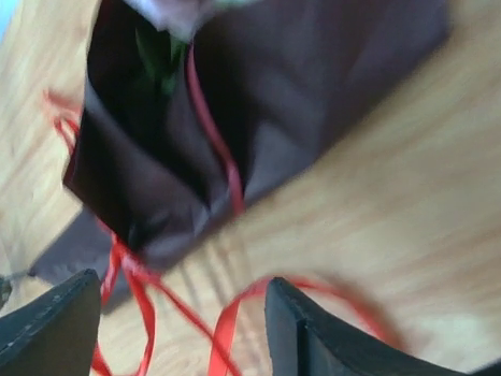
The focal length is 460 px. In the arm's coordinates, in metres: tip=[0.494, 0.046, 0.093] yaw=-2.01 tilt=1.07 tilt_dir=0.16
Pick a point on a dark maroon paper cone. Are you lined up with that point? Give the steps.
Dark maroon paper cone: at (347, 55)
Where the gripper would land if it went straight down: (310, 257)
Offset right in the image: about 0.031 m
Offset up in the image: about 0.074 m
Image right, in the arm's axes = (cos(yaw), sin(yaw)) = (cos(-2.01), sin(-2.01)) = (-0.425, -0.905)
Image up, in the arm's axes = (-sin(yaw), cos(yaw)) = (0.905, -0.425)
Move = offset right * image right + offset up * image up = 0.031 * (-0.425, -0.905) + 0.074 * (0.905, -0.425) = (0.054, -0.060) m
Target = tip + move = (0.494, 0.046) + (0.054, -0.060) = (0.548, -0.014) m
Length of the move = sqrt(0.054^2 + (-0.060)^2) = 0.081 m
Lined up (within 0.02 m)? 0.081 >= 0.02, so no
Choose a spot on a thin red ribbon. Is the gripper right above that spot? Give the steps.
Thin red ribbon: at (142, 278)
Where the gripper would land if it went straight down: (310, 257)
Offset right in the image: about -0.104 m
Offset up in the image: about -0.020 m
Image right, in the arm's axes = (cos(yaw), sin(yaw)) = (cos(-2.01), sin(-2.01)) = (-0.425, -0.905)
Image up, in the arm's axes = (-sin(yaw), cos(yaw)) = (0.905, -0.425)
Move = offset right * image right + offset up * image up = -0.104 * (-0.425, -0.905) + (-0.020) * (0.905, -0.425) = (0.026, 0.103) m
Target = tip + move = (0.494, 0.046) + (0.026, 0.103) = (0.520, 0.149) m
Length of the move = sqrt(0.026^2 + 0.103^2) = 0.106 m
Lined up (within 0.02 m)? 0.106 >= 0.02, so no
